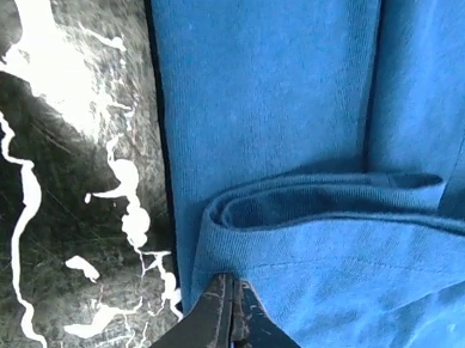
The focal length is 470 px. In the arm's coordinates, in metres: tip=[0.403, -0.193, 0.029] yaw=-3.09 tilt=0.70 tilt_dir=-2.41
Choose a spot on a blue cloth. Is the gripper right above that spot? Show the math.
Blue cloth: at (377, 99)
Spot straight below the gripper: (210, 270)
Offset right in the image ~ 0.065 m
Offset up in the image ~ 0.053 m
Image right, in the arm's axes = (cos(yaw), sin(yaw)) = (cos(-3.09), sin(-3.09)) = (-0.999, -0.052)
Image up, in the arm's axes = (-sin(yaw), cos(yaw)) = (0.052, -0.999)
Move = offset right * image right + offset up * image up = 0.065 * (-0.999, -0.052) + 0.053 * (0.052, -0.999) = (-0.062, -0.056) m
New position = tip + move = (0.403, -0.193) + (-0.062, -0.056) = (0.341, -0.249) m
Length of the move = sqrt((-0.062)**2 + (-0.056)**2) = 0.084 m
Lined up (within 0.02 m)? 0.084 >= 0.02, so no
